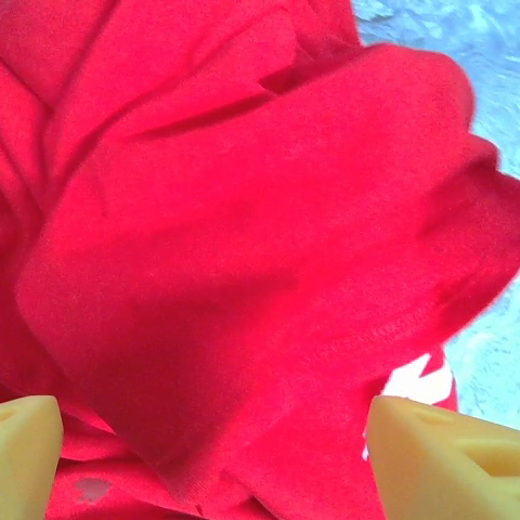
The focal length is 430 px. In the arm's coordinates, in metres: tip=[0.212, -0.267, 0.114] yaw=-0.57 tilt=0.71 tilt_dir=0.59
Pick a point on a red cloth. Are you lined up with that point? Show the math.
Red cloth: at (189, 219)
Where the gripper would land if lowered vertically: (178, 403)
Offset right in the picture: about 0.000 m
Offset up in the picture: about 0.052 m
Picture right, in the arm's axes = (cos(yaw), sin(yaw)) = (cos(-0.57), sin(-0.57)) = (0.842, -0.540)
Picture up, in the arm's axes = (-sin(yaw), cos(yaw)) = (0.540, 0.842)
Move = offset right * picture right + offset up * picture up = 0.000 * (0.842, -0.540) + 0.052 * (0.540, 0.842) = (0.028, 0.044) m
Target = tip + move = (0.212, -0.267) + (0.028, 0.044) = (0.240, -0.223) m
Distance to move = sqrt(0.028^2 + 0.044^2) = 0.052 m
Lined up (within 0.02 m)? 0.052 >= 0.02, so no
